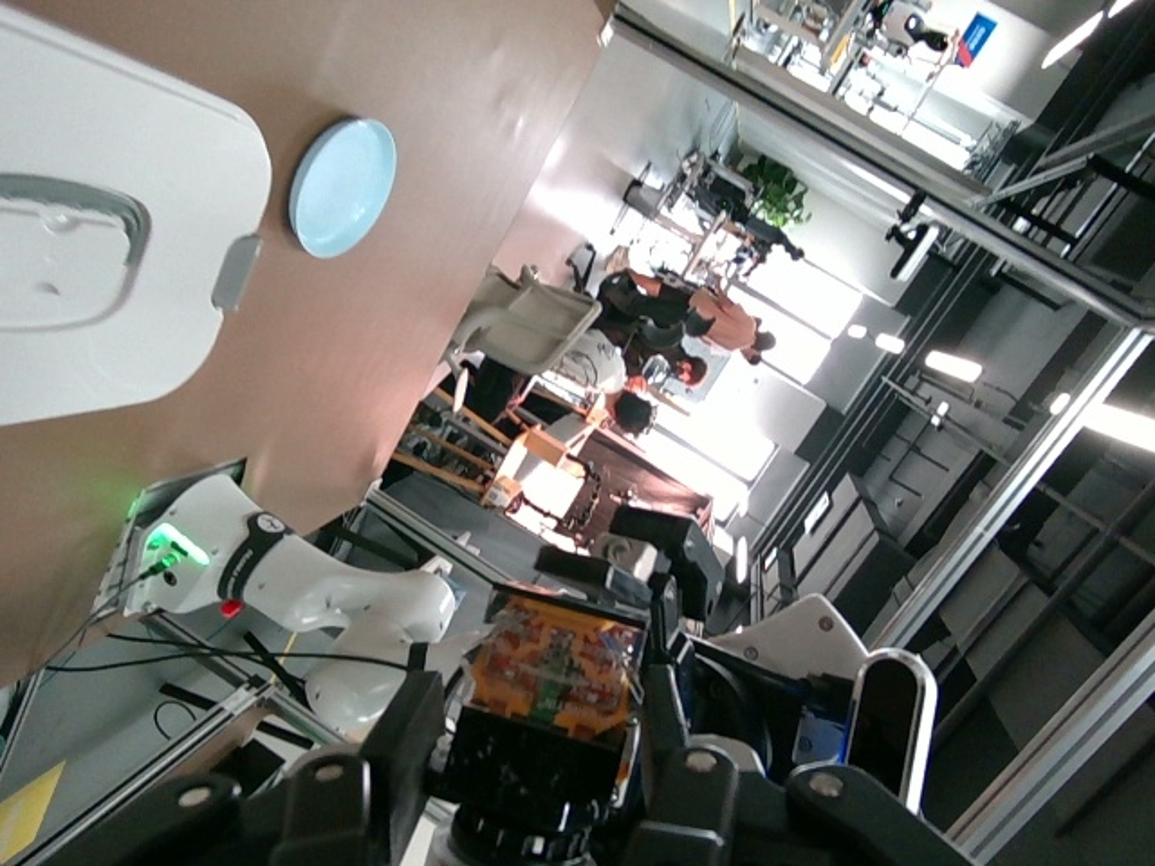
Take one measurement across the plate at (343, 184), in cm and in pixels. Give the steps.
Real size: about 18.0 cm
Edge pixels: (309, 251), (373, 122)
Apparent size = sqrt((373 - 309)^2 + (251 - 122)^2) = 144 px
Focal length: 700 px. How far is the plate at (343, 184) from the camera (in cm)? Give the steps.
Distance from the camera = focal length * real size / apparent size = 700 * 18.0 / 144 = 87.5 cm
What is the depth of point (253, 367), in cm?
96.7
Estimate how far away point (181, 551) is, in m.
0.944
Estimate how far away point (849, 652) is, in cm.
28.7
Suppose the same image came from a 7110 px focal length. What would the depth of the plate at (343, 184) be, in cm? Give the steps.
Distance from the camera = focal length * real size / apparent size = 7110 * 18.0 / 144 = 888.8 cm
